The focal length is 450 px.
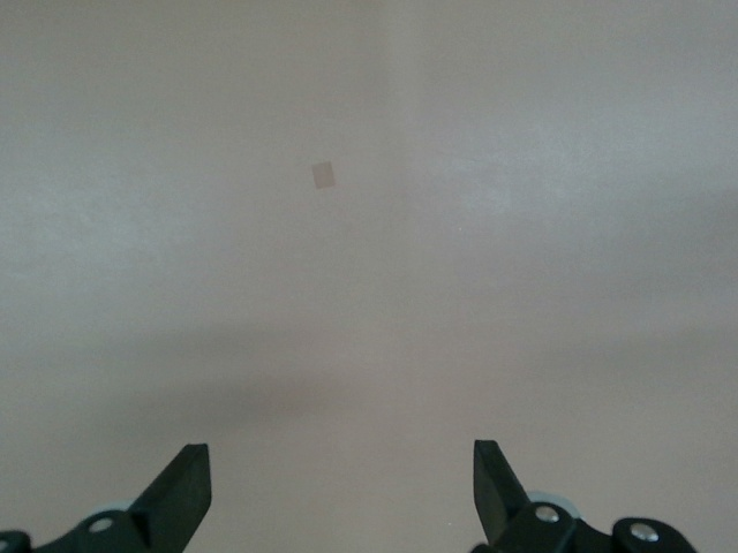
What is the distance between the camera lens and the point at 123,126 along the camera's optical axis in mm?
529

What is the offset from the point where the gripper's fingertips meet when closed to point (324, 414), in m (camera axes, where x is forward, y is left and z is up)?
(0.400, 0.050, -0.105)

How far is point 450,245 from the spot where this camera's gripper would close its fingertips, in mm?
408

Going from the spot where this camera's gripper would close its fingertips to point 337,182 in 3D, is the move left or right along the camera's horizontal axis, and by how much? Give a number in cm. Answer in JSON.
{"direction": "left", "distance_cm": 3.2}

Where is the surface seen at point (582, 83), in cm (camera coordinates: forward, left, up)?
(52.5, -24.9, 23.5)

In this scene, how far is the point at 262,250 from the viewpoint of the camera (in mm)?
545

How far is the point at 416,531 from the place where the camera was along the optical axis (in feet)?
1.901

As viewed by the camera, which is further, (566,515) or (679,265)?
(679,265)

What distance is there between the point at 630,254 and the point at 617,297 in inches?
2.19

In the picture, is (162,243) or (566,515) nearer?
(566,515)

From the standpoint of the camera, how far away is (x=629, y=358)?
0.557 metres

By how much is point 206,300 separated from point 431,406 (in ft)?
1.016

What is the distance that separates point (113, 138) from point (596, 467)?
727mm

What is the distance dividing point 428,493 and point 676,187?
0.490 m

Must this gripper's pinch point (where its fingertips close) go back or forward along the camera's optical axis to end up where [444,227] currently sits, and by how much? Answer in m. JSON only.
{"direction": "forward", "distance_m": 0.378}

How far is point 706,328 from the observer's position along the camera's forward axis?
1.815 feet

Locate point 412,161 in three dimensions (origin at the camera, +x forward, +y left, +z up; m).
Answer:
(0.534, -0.047, 0.143)

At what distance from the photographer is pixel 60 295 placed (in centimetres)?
54.8

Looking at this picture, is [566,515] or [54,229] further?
[54,229]

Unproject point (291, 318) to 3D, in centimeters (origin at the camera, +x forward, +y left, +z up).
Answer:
(55.2, 10.0, -4.6)

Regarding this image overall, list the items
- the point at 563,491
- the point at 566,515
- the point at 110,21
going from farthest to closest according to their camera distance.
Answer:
the point at 563,491, the point at 110,21, the point at 566,515

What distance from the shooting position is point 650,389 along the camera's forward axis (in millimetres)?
561

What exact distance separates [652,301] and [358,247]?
1.215 feet

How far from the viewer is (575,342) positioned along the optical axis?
1.821 ft

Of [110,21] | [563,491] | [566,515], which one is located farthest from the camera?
[563,491]

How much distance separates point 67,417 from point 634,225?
0.748 meters

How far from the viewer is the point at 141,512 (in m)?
0.114
